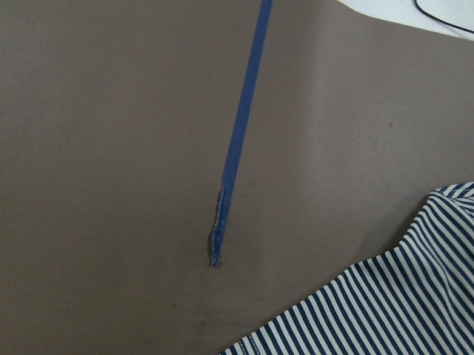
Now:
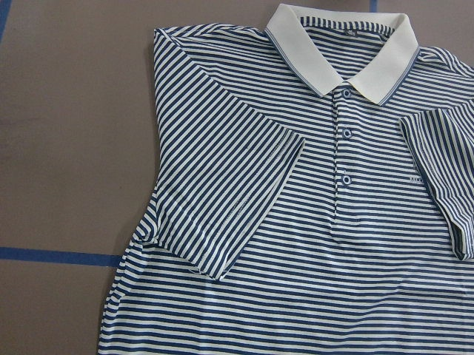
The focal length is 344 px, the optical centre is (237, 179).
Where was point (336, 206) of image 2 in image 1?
out of view
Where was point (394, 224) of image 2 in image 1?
out of view
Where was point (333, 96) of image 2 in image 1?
out of view
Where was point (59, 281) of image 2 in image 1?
out of view
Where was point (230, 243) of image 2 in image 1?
out of view
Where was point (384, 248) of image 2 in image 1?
out of view
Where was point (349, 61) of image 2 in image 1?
out of view
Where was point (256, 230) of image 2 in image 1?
out of view
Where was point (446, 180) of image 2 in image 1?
out of view
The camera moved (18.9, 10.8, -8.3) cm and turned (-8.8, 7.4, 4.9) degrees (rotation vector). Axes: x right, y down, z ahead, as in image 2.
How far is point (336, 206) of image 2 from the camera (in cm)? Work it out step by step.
Same point in image 1: out of view, so can't triangulate
Depth ≈ 34.9 cm
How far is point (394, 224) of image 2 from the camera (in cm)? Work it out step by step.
Same point in image 1: out of view, so can't triangulate
Depth ≈ 35.7 cm
